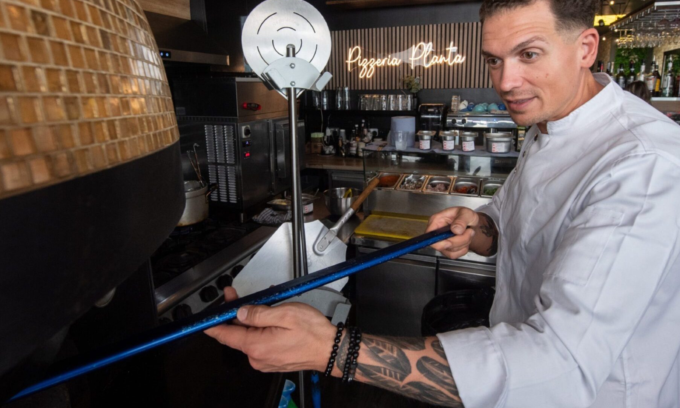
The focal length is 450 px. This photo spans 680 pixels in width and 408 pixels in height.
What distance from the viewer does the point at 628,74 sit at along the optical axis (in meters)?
6.47

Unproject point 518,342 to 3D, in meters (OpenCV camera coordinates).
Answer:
(0.34, 0.26, 0.88)

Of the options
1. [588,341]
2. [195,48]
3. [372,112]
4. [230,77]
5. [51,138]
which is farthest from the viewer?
[372,112]

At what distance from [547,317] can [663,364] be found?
2.15ft

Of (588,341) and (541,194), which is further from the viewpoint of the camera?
(541,194)

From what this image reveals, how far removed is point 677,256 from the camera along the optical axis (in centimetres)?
116

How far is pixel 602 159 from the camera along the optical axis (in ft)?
3.85

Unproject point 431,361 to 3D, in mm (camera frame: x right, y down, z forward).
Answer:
(180, 311, 912)

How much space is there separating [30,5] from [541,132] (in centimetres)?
164

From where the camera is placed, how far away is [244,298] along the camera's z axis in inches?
29.1

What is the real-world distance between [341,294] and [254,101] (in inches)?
87.0

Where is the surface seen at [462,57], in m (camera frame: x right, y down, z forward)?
(1.60, -1.93, 5.98)

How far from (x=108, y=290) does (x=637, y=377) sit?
1431 millimetres

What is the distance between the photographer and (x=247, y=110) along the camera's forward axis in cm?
333

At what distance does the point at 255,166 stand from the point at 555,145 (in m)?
2.36

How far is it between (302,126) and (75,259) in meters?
3.18

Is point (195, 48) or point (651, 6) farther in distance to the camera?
point (651, 6)

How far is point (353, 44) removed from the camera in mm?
6373

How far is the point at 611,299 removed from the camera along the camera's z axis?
3.00 ft

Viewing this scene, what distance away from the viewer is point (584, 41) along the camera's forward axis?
1419 millimetres

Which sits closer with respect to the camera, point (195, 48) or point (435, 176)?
point (195, 48)

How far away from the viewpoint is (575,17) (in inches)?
54.0

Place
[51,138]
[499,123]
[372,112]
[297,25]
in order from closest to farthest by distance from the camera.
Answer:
[51,138] < [297,25] < [499,123] < [372,112]
